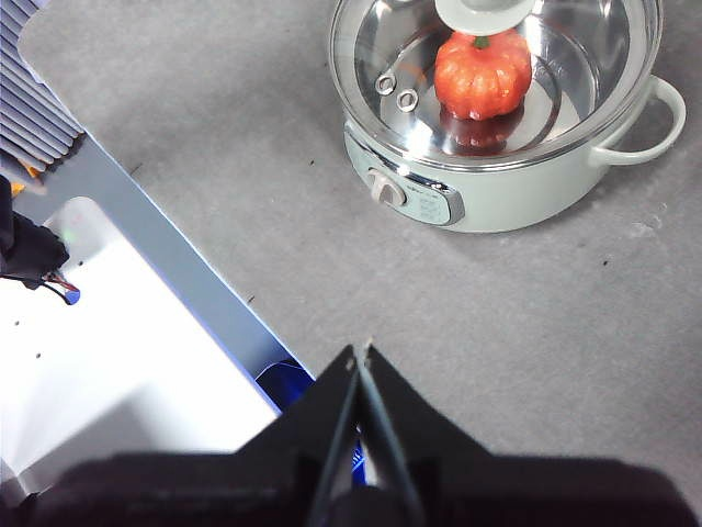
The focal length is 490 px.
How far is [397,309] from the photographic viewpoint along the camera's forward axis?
462mm

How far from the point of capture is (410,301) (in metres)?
0.462

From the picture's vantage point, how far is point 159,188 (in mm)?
557

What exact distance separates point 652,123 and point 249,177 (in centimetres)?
40.3

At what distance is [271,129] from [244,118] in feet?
0.129

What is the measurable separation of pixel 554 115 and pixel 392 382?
16.44 inches

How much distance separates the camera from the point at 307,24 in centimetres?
59.2

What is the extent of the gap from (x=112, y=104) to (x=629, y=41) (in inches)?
22.15

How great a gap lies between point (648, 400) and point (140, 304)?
484mm

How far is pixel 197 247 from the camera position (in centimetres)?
52.1

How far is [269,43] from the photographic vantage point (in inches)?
23.44

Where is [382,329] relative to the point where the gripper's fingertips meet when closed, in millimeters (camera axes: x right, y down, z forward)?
(21, 37, 325)

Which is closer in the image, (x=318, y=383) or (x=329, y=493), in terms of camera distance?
(x=329, y=493)

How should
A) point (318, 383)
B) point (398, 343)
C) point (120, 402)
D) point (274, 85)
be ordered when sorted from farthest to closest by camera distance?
point (274, 85), point (120, 402), point (398, 343), point (318, 383)

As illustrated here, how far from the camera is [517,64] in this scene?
400 mm

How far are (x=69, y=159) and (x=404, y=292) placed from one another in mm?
1645

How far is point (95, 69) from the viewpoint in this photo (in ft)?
2.098

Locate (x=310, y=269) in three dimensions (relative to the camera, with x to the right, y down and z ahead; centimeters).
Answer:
(-4.9, 0.8, 49.2)

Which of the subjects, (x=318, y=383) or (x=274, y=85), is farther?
(x=274, y=85)

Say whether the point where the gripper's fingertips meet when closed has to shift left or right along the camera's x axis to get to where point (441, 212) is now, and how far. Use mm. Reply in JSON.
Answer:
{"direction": "right", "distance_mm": 66}

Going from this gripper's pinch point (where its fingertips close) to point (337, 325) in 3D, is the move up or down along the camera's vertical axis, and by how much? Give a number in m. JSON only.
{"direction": "down", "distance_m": 0.035}

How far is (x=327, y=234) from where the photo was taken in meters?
0.501

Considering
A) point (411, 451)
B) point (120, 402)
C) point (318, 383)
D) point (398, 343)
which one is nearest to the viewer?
point (411, 451)

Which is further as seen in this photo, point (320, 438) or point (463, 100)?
point (463, 100)

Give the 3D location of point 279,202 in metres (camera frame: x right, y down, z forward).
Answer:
(-0.085, -0.063, 0.523)

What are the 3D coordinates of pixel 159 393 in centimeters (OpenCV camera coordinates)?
(-19.7, 13.0, 49.0)

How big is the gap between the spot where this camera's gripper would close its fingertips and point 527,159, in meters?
0.251
